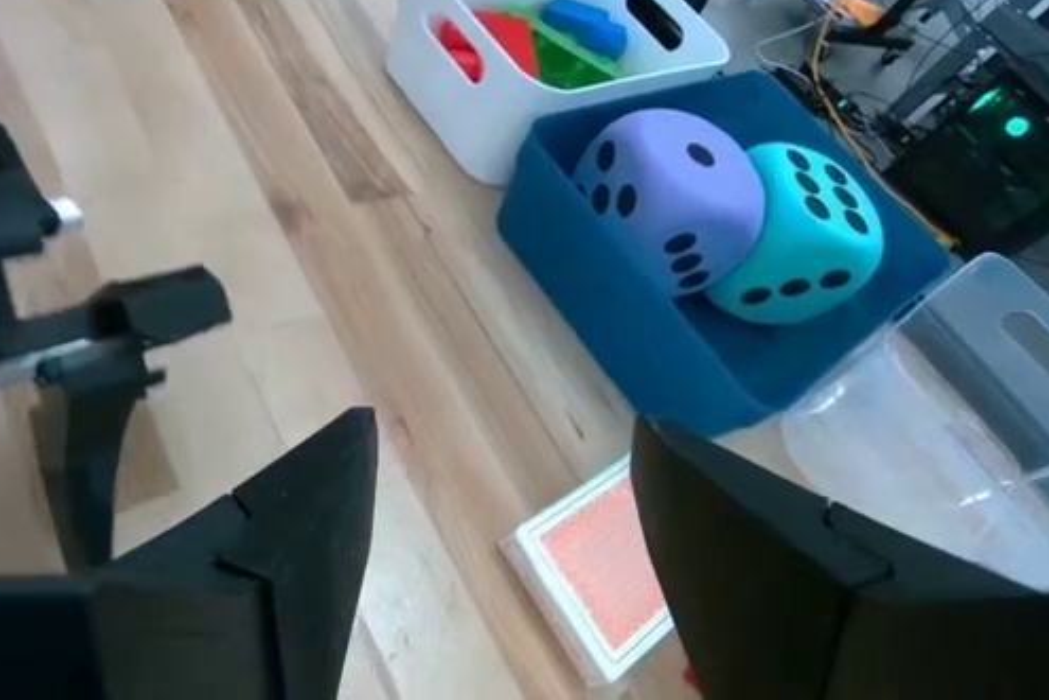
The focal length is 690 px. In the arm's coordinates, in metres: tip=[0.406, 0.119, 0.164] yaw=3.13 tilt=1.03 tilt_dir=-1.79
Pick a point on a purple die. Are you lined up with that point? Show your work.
Purple die: pixel (664, 177)
Going straight down, the gripper lands at: (310, 654)
Error right in the image ~ 0.138 m
Error up in the image ~ 0.213 m
Image right, in the arm's axes = (cos(yaw), sin(yaw)) = (cos(3.13), sin(3.13)) = (-1.000, 0.012)
Image up, in the arm's axes = (-sin(yaw), cos(yaw)) = (-0.012, -1.000)
Move = error right * image right + error up * image up = 0.138 * (-1.000, 0.012) + 0.213 * (-0.012, -1.000) = (-0.141, -0.211) m
New position = tip + move = (0.406, 0.119) + (-0.141, -0.211) = (0.265, -0.092) m
Distance to move = sqrt((-0.141)**2 + (-0.211)**2) = 0.254 m
Lined up (within 0.02 m)? 0.254 >= 0.02, so no
